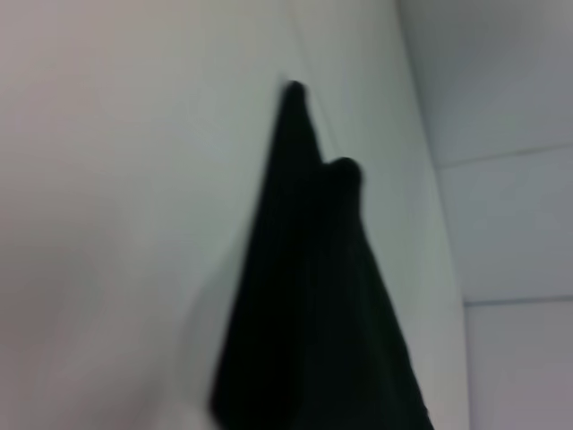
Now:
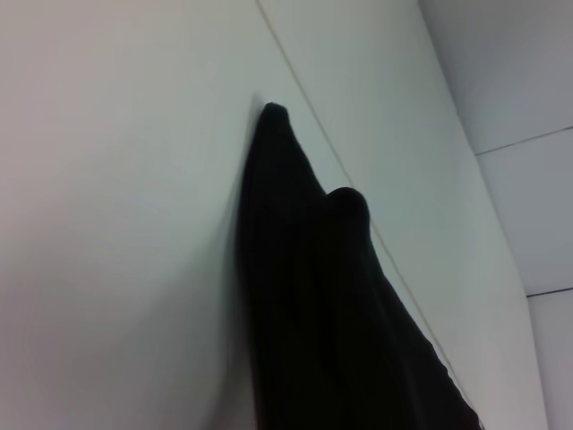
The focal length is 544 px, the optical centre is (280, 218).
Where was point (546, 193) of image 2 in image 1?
[491, 211]
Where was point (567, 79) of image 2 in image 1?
[521, 109]
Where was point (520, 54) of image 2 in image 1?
[484, 81]
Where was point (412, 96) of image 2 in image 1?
[389, 103]
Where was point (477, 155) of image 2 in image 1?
[436, 167]
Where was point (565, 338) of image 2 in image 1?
[492, 344]
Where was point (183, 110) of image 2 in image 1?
[239, 73]
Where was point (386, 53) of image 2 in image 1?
[373, 61]
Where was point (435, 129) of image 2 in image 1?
[404, 136]
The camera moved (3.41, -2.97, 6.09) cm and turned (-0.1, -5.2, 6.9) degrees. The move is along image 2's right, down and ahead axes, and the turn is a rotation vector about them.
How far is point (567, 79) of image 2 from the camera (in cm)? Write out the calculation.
In image 1: (521, 109)
Lens distortion: small
Without the rotation = (521, 109) rotated by (0.1, 5.2, -6.9) degrees = (567, 71)
Parallax in y = 71 - 79 = -8 px, too small to triangulate
Depth by eye ~ 86.6 cm
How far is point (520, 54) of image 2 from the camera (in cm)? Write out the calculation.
In image 1: (484, 81)
Lens distortion: small
Without the rotation = (484, 81) rotated by (0.1, 5.2, -6.9) degrees = (523, 47)
Parallax in y = 47 - 54 = -7 px, too small to triangulate
Depth by eye ~ 85.4 cm
